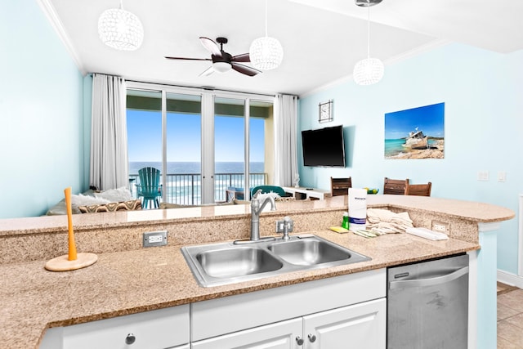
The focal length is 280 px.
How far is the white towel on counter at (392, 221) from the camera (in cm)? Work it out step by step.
Endpoints: (366, 221), (412, 222)
Physical span ≈ 29.2 cm
Span in the image = sqrt((412 - 366)^2 + (222 - 221)^2) = 46 px
Distance = focal length * physical span / span in the image = 280 * 29.2 / 46 = 177.7 cm
